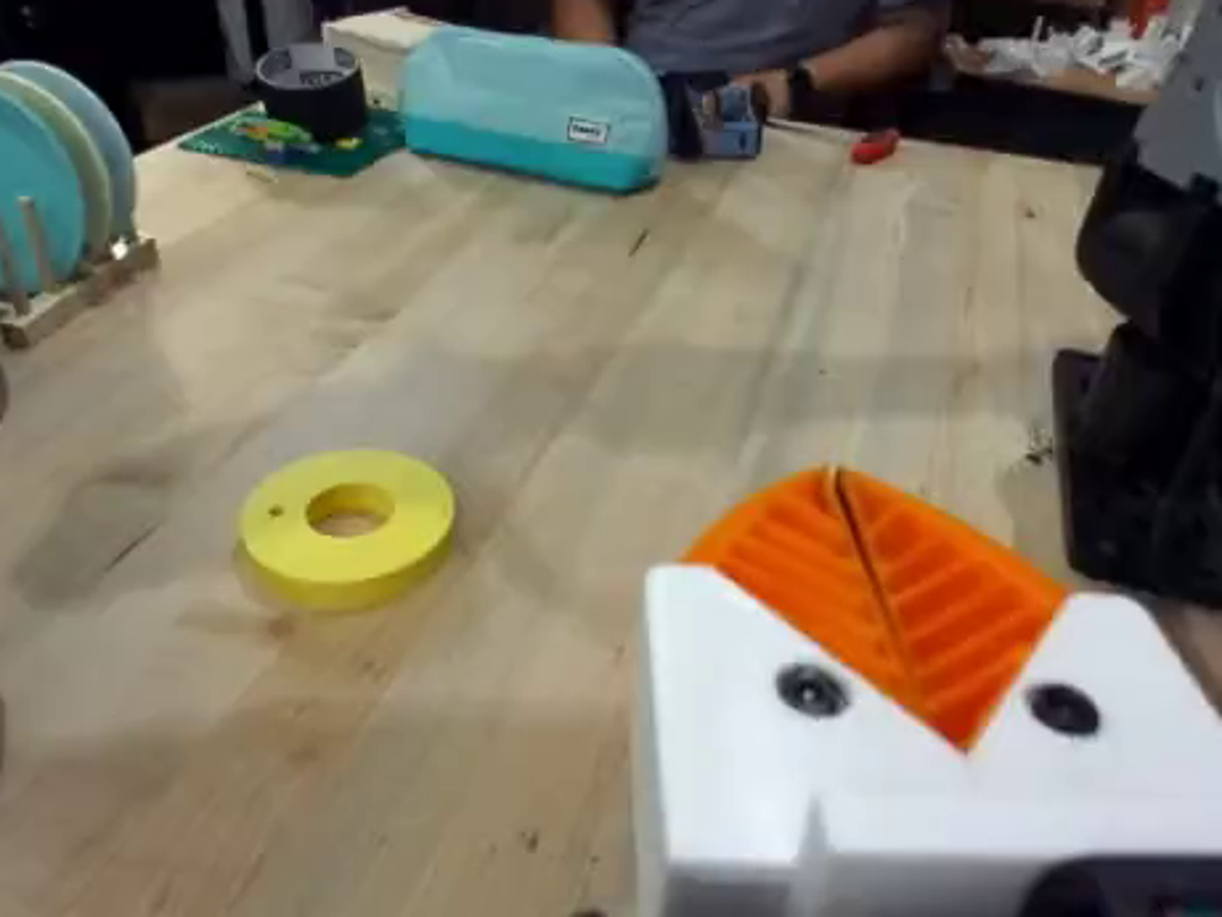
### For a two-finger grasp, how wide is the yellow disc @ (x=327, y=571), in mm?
85 mm

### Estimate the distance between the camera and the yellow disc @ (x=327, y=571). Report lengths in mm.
383 mm

